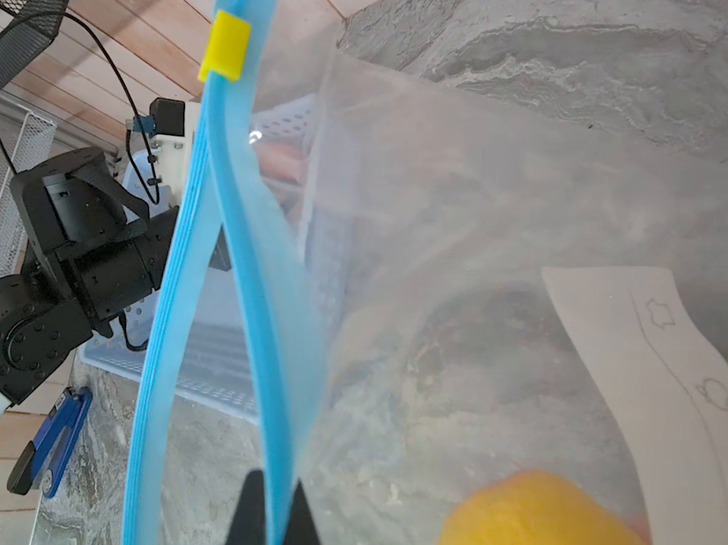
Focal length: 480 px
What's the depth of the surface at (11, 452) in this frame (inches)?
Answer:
27.7 inches
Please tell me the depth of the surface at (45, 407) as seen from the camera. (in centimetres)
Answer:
75.3 centimetres
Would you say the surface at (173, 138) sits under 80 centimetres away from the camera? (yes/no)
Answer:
yes
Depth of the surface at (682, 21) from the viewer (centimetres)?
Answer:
34.1 centimetres
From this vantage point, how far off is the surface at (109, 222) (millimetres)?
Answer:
332 millimetres
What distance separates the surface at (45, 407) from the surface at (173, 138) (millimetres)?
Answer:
621 millimetres
